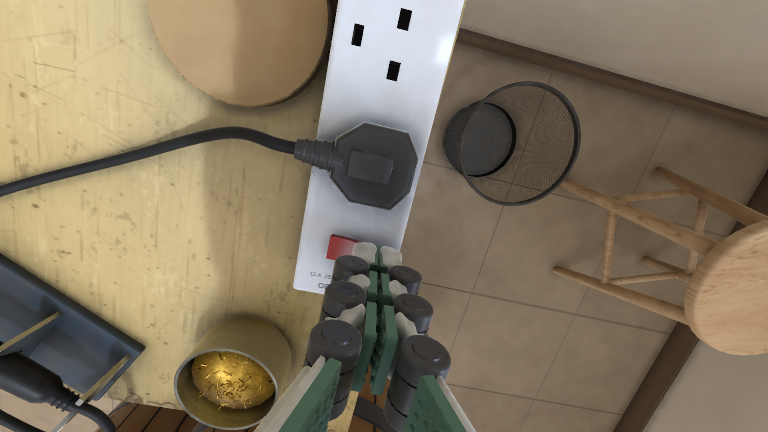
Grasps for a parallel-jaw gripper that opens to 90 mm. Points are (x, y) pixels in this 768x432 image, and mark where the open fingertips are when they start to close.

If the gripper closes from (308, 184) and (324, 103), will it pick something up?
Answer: Yes

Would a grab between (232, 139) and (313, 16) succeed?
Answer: No

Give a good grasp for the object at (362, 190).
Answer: [[342, 226], [360, 80]]

